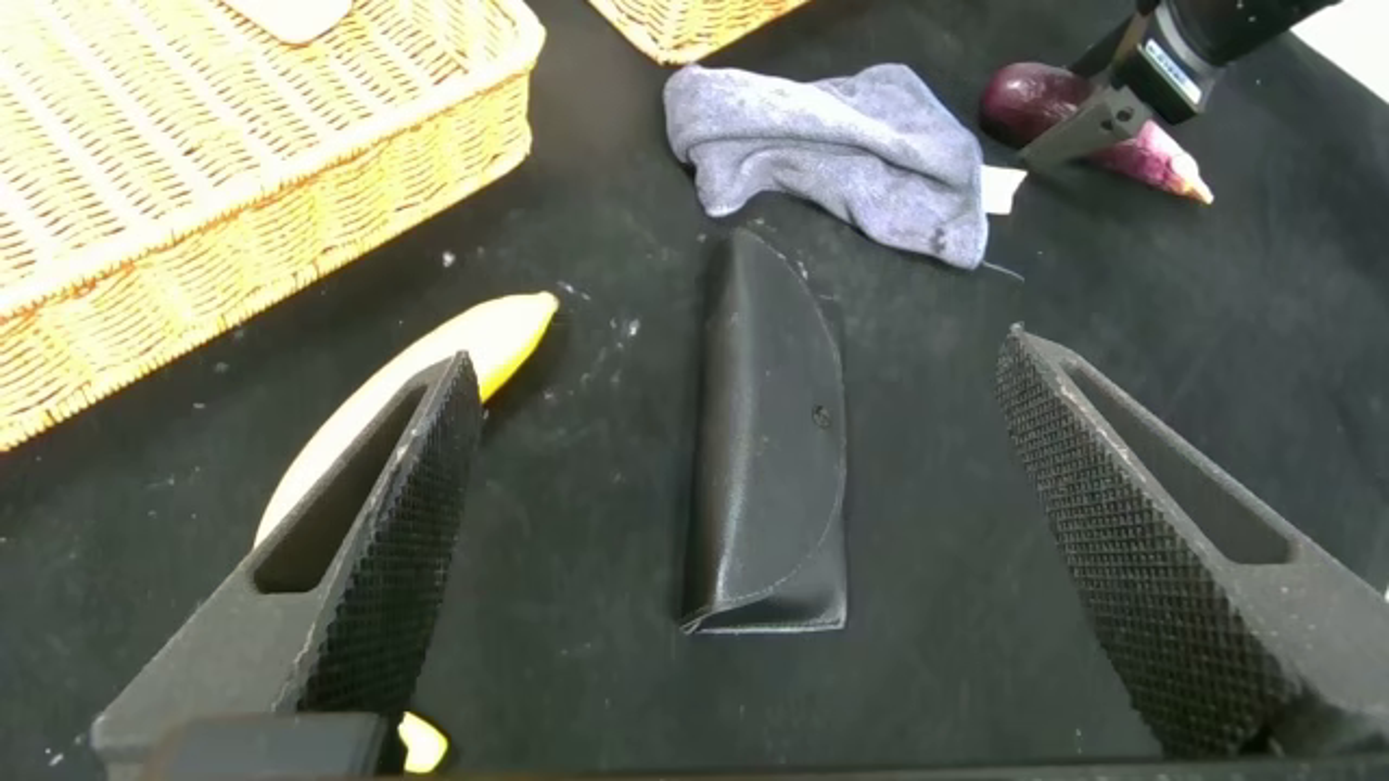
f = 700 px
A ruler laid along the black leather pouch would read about 17.0 centimeters.
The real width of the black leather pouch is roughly 6.3 centimeters.
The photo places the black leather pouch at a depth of 26.2 centimeters.
